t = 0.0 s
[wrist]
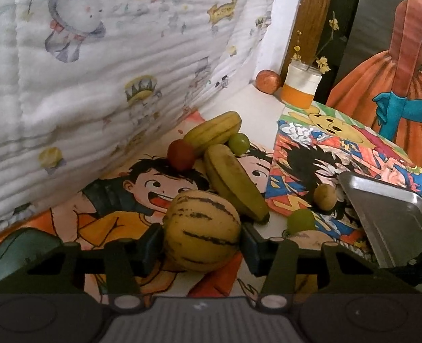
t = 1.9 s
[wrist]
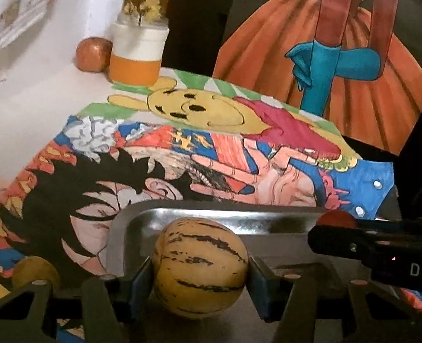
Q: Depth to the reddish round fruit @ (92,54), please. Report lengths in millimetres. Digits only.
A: 441
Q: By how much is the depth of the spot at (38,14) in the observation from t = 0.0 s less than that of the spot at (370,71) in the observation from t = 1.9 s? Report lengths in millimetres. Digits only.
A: 622
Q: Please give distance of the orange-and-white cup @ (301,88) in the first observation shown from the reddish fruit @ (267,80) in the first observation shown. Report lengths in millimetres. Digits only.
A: 90
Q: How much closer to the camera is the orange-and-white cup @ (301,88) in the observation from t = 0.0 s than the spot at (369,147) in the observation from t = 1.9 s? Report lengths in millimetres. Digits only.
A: 279
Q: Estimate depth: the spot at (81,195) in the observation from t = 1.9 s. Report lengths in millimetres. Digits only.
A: 220
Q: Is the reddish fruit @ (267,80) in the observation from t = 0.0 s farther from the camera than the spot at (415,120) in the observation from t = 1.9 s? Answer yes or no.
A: No.
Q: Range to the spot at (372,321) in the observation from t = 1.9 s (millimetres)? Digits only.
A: 66
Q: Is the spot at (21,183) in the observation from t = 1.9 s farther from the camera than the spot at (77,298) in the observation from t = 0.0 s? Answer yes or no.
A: Yes.
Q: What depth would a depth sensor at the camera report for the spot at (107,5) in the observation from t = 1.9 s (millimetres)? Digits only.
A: 473
